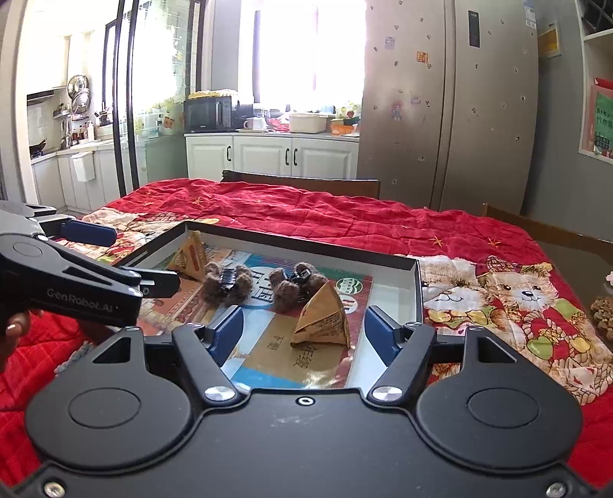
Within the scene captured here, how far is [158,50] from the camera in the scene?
1.649 m

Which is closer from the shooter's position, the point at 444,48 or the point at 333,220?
the point at 333,220

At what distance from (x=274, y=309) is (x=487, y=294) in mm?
261

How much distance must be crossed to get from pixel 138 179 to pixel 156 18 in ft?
4.502

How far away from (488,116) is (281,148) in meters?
1.285

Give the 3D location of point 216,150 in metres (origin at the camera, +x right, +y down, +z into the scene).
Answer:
(-0.649, -0.666, 1.967)

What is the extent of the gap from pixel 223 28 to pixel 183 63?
46.3 centimetres

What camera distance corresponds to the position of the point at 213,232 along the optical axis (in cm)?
38.0

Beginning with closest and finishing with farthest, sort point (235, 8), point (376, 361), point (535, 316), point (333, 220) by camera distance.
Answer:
point (376, 361)
point (535, 316)
point (333, 220)
point (235, 8)

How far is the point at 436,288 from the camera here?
12.55 inches

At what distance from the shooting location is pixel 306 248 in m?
0.345

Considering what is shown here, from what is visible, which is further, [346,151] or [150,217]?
[346,151]

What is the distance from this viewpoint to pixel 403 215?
53.0cm

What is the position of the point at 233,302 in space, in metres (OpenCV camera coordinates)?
(-0.072, 0.062, 0.278)

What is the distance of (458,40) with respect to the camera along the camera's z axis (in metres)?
0.945

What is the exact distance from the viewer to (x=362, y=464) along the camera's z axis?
0.120ft

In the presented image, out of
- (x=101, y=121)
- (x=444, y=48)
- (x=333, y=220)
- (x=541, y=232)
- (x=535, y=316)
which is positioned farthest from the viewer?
(x=101, y=121)

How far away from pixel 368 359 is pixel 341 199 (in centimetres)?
40.1

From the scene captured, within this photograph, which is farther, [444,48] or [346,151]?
[346,151]

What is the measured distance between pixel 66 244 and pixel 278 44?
7.446 feet

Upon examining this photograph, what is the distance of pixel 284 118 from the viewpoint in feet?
6.526

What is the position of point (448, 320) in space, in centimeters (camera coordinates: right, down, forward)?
(15.1, 8.3, 26.6)

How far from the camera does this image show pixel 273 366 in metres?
0.213
